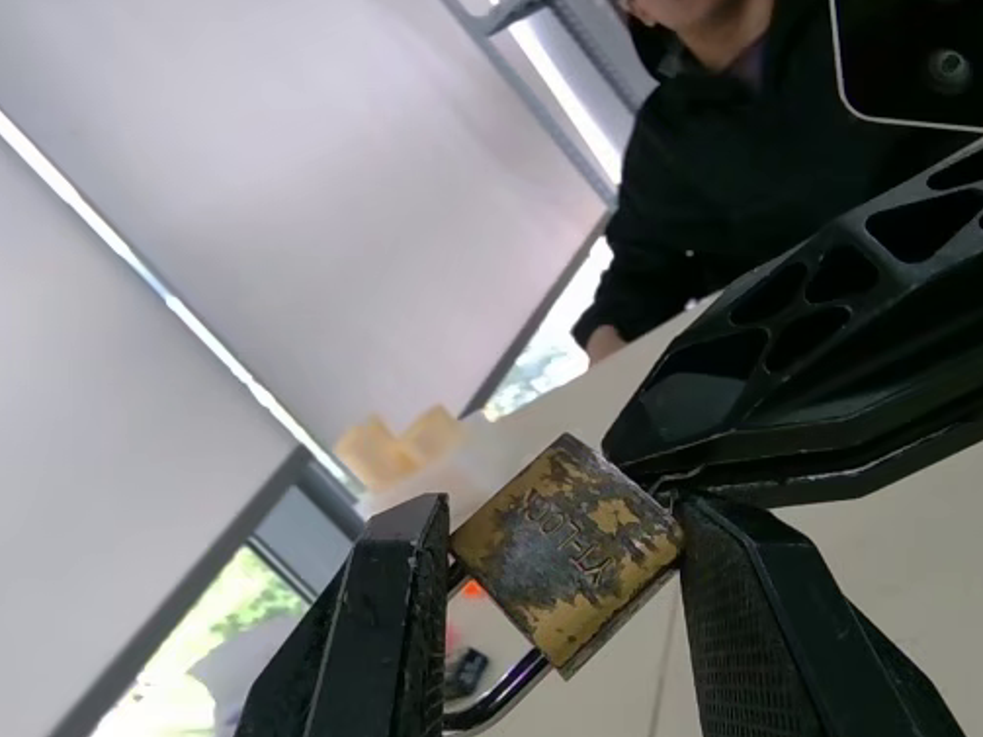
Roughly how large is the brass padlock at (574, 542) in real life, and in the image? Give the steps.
Actual size ≈ 2.4 cm
Opposite edges: (506, 611), (632, 485)
Apparent size = √((632 − 506)² + (611 − 485)²) = 178 px
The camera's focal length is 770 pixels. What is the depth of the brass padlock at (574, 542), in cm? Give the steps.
Depth = focal length × actual size ÷ apparent size = 770 × 2.4 ÷ 178 = 10.4 cm
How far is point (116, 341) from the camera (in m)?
0.845
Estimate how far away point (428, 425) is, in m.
0.663
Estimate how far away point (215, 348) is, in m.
0.922
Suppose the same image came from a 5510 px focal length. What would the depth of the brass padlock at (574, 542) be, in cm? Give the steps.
Depth = focal length × actual size ÷ apparent size = 5510 × 2.4 ÷ 178 = 74.3 cm
